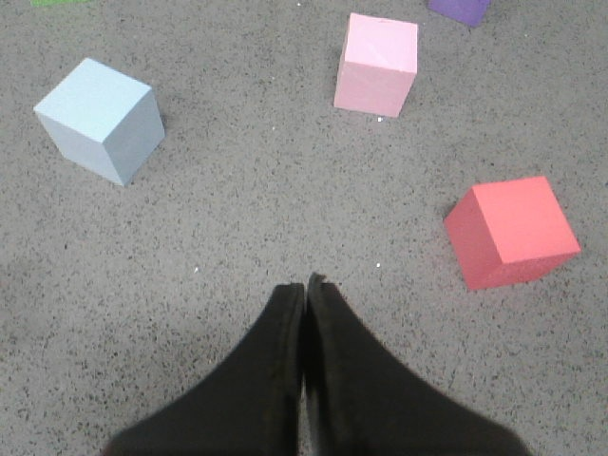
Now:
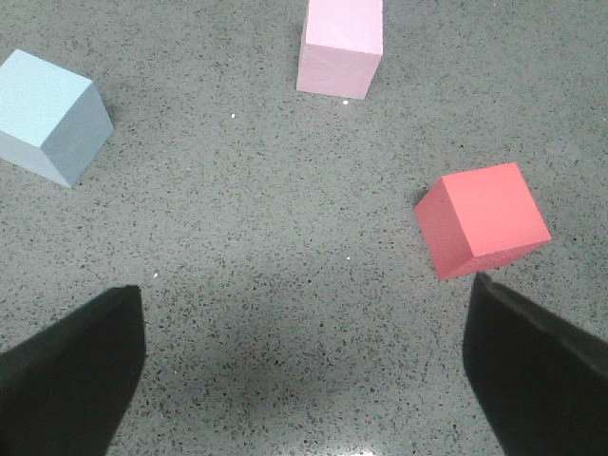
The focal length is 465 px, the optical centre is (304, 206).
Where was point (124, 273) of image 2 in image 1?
[168, 266]
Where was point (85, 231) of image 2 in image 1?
[134, 225]
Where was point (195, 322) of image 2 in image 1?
[230, 315]
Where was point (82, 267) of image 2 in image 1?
[129, 258]
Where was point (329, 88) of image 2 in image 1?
[364, 106]
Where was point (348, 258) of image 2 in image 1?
[378, 265]
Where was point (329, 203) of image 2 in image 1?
[361, 212]
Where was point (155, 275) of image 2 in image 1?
[195, 269]
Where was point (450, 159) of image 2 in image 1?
[481, 175]
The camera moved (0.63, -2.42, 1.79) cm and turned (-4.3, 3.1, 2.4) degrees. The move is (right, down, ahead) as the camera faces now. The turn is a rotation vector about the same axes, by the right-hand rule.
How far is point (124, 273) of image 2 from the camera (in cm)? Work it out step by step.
Match in image 1: (168, 266)
Lens distortion: small
Without the rotation = (168, 266) rotated by (4.3, -3.1, -2.4) degrees = (143, 238)
Parallax in y = 238 - 273 = -35 px
Pixels from centre = 238 - 206 = 32 px
Depth = (focal length · move down - pixels from centre · move ahead) / parallax = (465 · (-2.42) - 32 · 1.79) / (-35) = (-1125.3 - 57.28) / (-35) = -1182.58 / (-35) = 33.8 cm
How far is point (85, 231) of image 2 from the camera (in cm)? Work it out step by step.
Match in image 1: (134, 225)
Lens distortion: small
Without the rotation = (134, 225) rotated by (4.3, -3.1, -2.4) degrees = (105, 198)
Parallax in y = 198 - 231 = -33 px
Pixels from centre = 198 - 206 = -8 px
Depth = (focal length · move down - pixels from centre · move ahead) / parallax = (465 · (-2.42) - (-8) · 1.79) / (-33) = (-1125.3 - (-14.32)) / (-33) = -1110.98 / (-33) = 33.7 cm
